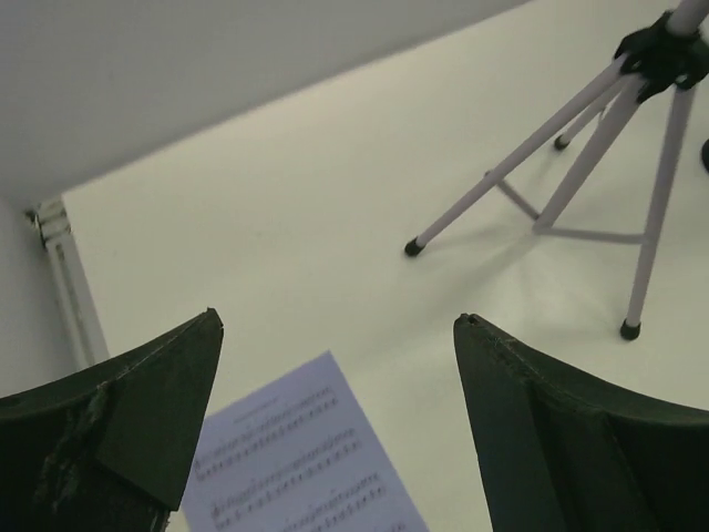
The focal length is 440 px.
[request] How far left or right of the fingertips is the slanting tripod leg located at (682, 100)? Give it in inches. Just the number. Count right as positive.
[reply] +9.7
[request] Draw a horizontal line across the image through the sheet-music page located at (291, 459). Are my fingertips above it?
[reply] Yes
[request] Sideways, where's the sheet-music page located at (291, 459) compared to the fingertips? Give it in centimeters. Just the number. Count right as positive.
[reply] -6.4
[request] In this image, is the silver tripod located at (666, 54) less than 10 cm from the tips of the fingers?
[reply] No
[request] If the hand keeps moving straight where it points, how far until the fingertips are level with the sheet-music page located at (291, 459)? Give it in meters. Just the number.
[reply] 0.062
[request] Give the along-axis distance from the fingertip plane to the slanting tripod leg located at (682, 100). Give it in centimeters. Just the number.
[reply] 21.7
